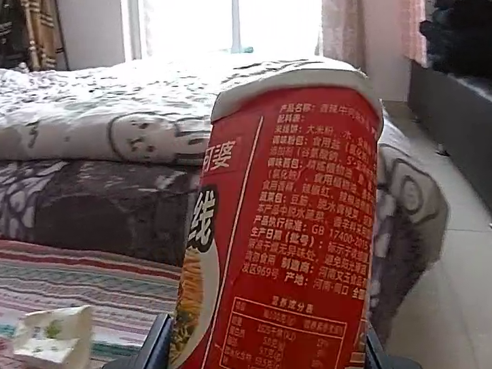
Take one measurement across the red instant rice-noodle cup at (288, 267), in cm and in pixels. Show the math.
Real size ≈ 4.6 cm
Edge pixels: (184, 258), (370, 275)
Size in pixels = sqrt((370 - 184)^2 + (275 - 258)^2) = 187 px
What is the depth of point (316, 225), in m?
0.09
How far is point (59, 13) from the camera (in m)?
2.37
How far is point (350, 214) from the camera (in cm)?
9.2
